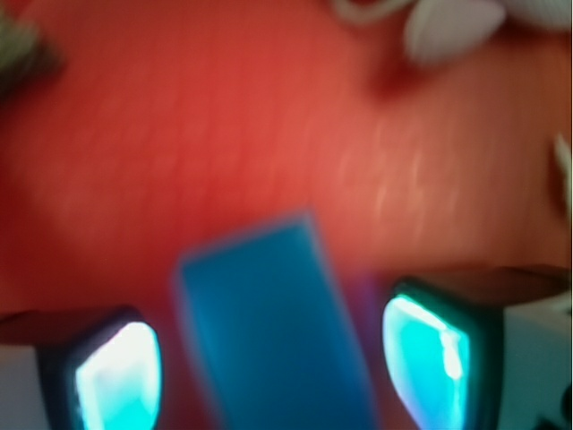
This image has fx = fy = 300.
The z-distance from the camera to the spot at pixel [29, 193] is 0.081 m.
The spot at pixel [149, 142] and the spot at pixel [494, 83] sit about 0.101 m from each other.
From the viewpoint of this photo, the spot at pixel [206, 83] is 0.081 m away.
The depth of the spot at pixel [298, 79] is 0.081 m.
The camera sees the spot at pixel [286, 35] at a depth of 0.081 m.
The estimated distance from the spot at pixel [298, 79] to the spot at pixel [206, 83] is 0.026 m.
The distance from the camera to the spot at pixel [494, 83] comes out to 0.080 m.
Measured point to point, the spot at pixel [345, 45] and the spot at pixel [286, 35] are 0.017 m apart.
